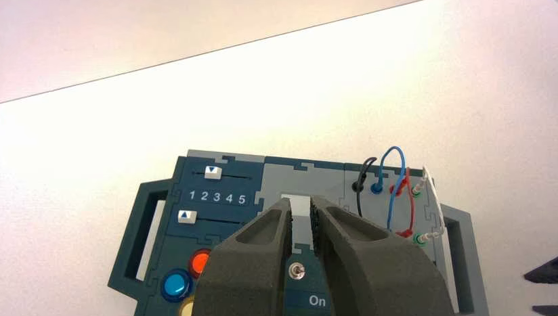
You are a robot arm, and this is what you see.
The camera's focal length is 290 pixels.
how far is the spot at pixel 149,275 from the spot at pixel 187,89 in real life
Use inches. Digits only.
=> 13.2
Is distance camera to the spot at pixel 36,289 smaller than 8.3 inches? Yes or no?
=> no
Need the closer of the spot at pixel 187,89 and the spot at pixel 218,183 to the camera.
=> spot at pixel 218,183
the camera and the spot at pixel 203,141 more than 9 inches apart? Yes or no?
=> yes
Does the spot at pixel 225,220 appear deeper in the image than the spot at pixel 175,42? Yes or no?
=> no
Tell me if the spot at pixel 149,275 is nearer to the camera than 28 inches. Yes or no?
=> yes
